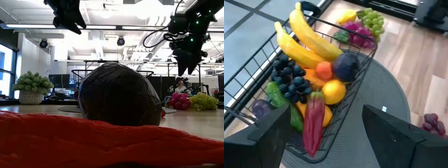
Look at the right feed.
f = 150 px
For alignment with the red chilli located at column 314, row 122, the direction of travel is left.
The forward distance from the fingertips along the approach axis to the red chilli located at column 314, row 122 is 0.16 m.
